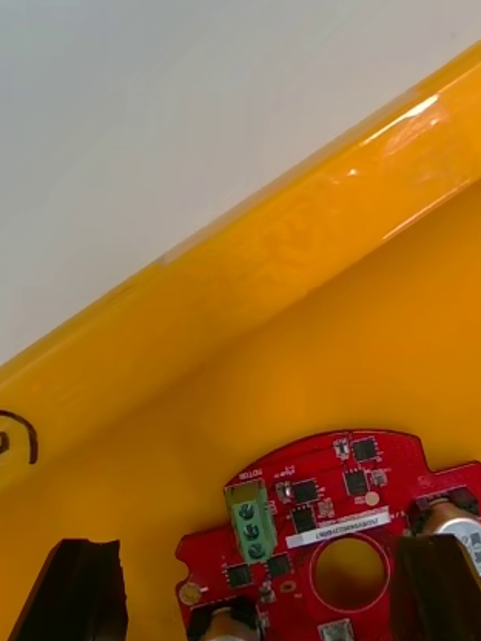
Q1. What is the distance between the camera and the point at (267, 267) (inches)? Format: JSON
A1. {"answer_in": 3.6}

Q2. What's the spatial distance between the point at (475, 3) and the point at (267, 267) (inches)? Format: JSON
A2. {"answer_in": 4.1}

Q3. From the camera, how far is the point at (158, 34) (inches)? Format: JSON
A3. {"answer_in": 5.7}

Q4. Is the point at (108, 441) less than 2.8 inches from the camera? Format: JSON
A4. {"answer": false}

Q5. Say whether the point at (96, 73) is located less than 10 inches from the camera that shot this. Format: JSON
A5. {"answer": true}

